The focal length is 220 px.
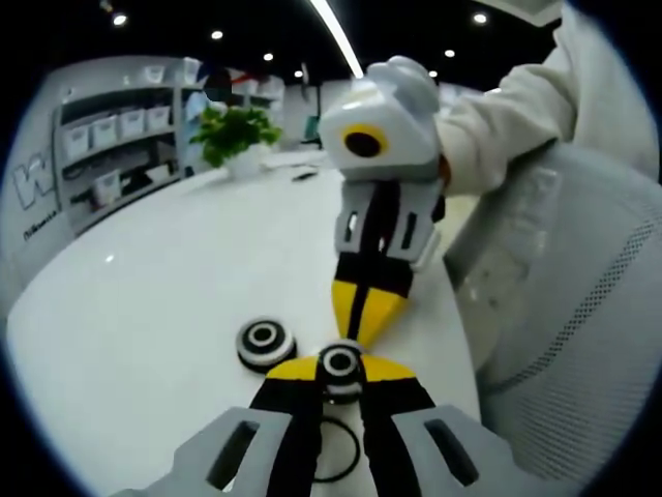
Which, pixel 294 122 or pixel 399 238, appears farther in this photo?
pixel 294 122

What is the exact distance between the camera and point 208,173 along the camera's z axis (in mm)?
1072

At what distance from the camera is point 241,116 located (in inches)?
23.59

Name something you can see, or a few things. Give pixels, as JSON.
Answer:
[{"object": "loose ring", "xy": [336, 456]}]

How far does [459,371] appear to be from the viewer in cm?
12.4

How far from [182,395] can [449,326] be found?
0.22 metres

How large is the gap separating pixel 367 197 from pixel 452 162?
0.347 ft

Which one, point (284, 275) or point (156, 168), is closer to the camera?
point (284, 275)

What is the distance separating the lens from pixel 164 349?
13.3cm

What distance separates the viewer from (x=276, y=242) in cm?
29.3

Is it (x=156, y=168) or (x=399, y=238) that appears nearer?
(x=399, y=238)

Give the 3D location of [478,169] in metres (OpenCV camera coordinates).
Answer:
(0.153, -0.093, 0.188)

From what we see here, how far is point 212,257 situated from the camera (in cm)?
26.2

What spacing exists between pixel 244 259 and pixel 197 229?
0.587 ft

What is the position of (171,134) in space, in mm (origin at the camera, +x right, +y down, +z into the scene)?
(-1891, -1389, 1692)

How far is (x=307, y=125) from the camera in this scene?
1810 mm

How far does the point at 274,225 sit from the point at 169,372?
0.893 feet

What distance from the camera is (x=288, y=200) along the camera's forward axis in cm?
46.9
